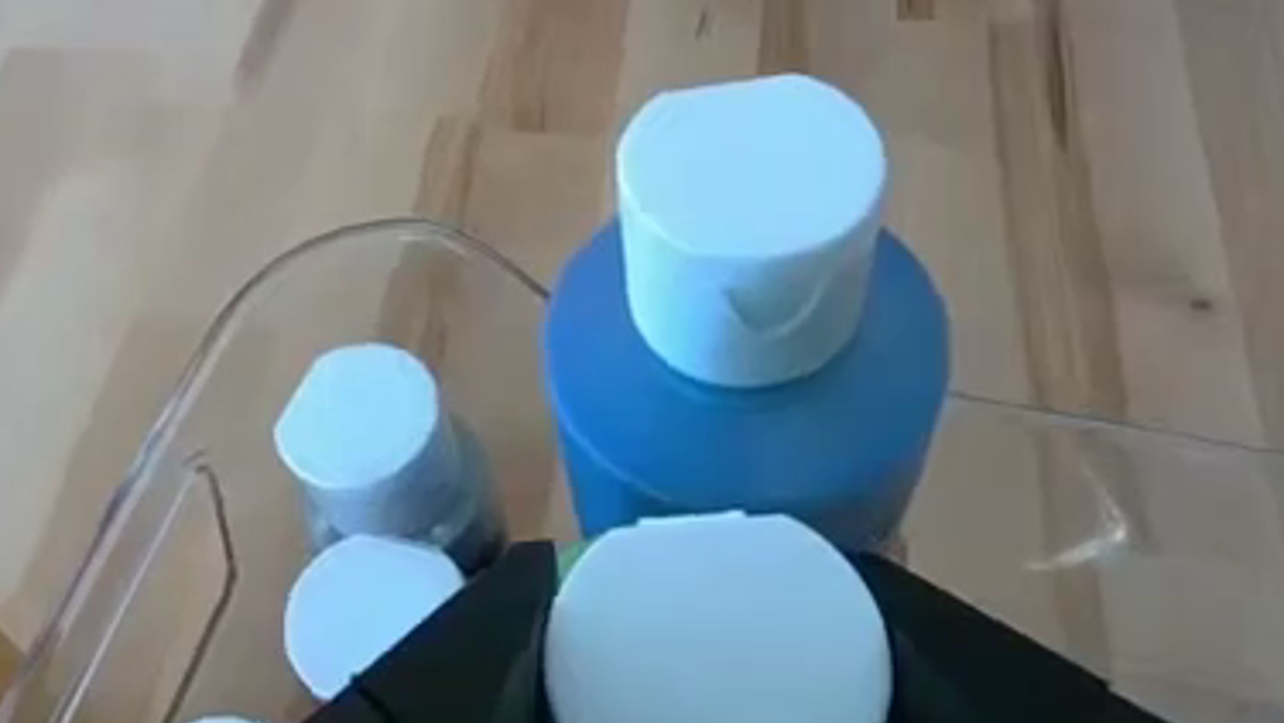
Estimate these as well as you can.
1. What width must the gripper clear to close on the white cap seen at (748, 155)?
A. 25 millimeters B. 84 millimeters C. 46 millimeters D. 13 millimeters
A
2. how far away is the white cap seen at (748, 155) from the camera in this shot
A. 67 millimeters B. 24 millimeters C. 112 millimeters D. 40 millimeters
C
